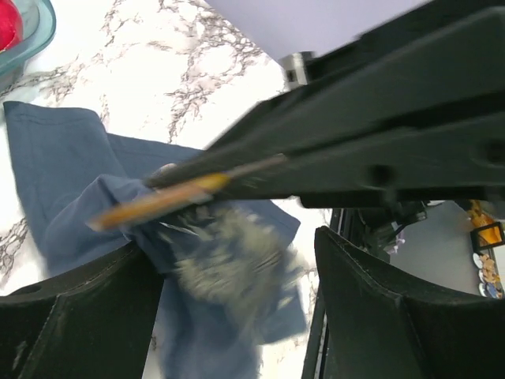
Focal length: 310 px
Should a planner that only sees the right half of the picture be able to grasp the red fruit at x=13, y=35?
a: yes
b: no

b: no

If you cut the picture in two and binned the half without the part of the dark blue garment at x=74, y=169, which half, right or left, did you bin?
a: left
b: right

b: right

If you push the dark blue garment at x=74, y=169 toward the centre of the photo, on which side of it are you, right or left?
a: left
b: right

a: left

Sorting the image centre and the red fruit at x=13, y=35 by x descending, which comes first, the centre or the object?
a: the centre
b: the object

a: the centre

